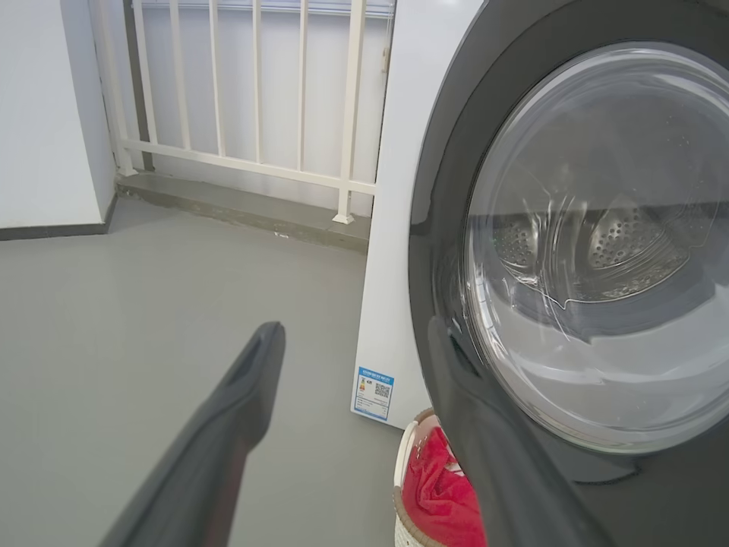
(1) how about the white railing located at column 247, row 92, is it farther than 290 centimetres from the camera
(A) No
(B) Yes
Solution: A
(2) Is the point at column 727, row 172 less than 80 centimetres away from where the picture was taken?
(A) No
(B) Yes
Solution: B
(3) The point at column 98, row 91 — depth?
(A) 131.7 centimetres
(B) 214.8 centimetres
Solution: A
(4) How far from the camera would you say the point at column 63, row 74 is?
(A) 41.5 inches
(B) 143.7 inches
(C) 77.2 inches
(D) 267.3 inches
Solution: A
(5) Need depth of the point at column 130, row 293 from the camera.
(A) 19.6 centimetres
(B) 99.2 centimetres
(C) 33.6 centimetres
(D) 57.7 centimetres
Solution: B
